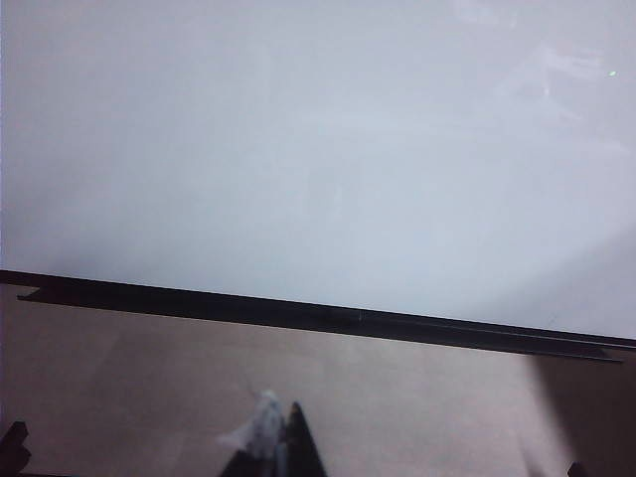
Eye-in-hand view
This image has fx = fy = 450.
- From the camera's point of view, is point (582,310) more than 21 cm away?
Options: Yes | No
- Yes
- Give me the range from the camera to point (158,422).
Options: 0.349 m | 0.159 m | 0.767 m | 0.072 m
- 0.349 m
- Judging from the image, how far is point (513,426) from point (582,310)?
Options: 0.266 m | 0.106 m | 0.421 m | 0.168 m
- 0.168 m
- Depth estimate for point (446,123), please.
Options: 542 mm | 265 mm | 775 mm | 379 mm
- 379 mm
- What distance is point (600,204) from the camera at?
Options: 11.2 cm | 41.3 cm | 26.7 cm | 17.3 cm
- 41.3 cm
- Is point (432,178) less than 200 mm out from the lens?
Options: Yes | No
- No
